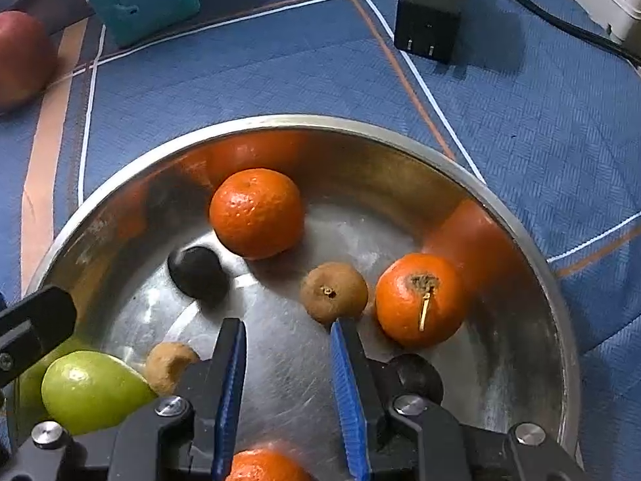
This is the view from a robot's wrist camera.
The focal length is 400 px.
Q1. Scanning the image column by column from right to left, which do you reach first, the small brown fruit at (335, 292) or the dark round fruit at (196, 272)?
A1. the small brown fruit

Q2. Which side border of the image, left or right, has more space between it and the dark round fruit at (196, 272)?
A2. right

